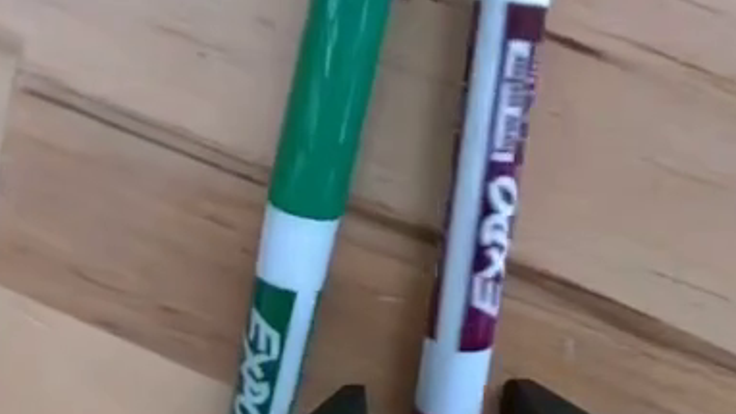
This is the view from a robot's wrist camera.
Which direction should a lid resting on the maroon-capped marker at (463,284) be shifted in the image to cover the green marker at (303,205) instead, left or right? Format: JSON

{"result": "left"}

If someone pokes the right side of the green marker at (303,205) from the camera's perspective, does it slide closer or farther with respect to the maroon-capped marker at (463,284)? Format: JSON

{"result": "farther"}

